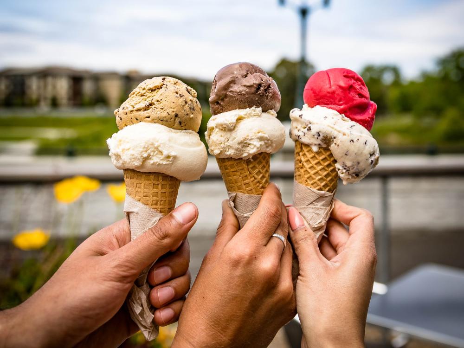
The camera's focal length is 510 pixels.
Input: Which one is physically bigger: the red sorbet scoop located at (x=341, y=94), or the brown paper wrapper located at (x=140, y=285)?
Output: The brown paper wrapper.
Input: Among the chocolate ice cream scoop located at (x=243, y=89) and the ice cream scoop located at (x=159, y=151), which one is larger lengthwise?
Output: The ice cream scoop.
